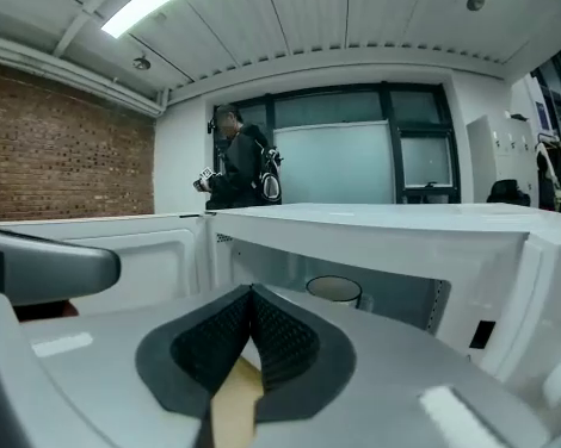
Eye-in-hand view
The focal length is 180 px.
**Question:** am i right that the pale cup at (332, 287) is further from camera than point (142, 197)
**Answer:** no

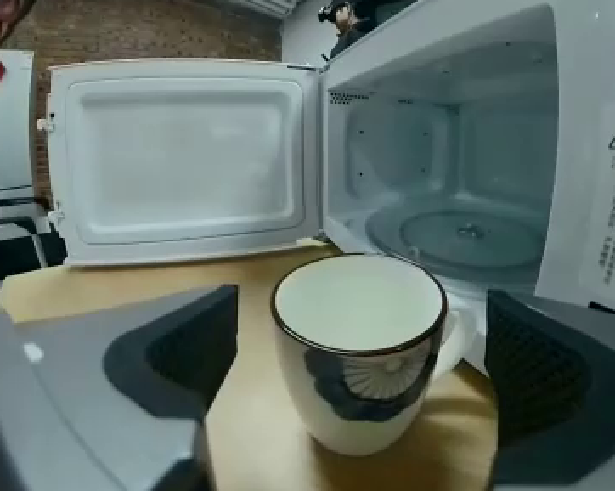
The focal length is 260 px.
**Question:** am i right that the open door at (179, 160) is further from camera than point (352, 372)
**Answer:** yes

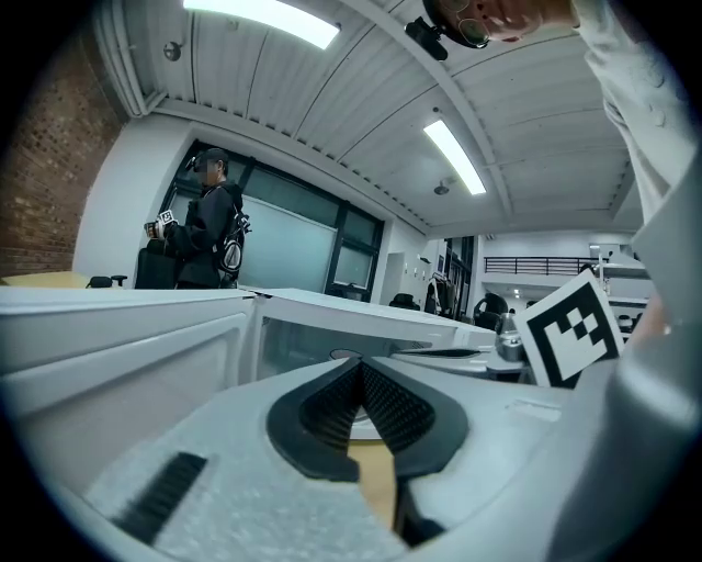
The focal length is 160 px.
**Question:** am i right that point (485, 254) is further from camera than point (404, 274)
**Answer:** yes

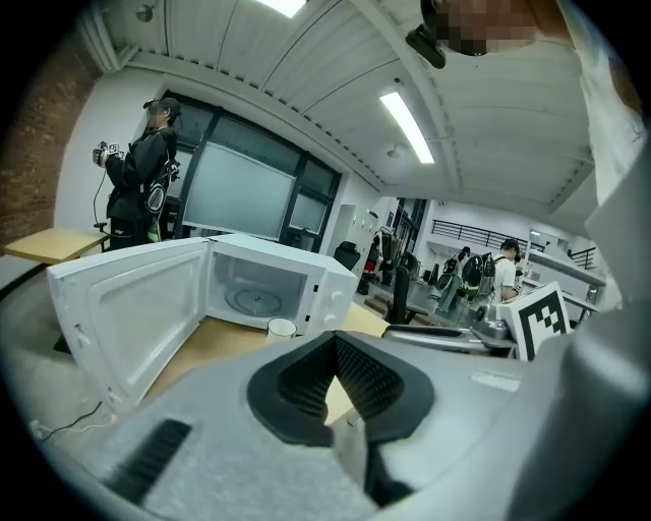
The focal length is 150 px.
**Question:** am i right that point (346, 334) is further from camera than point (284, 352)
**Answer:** yes

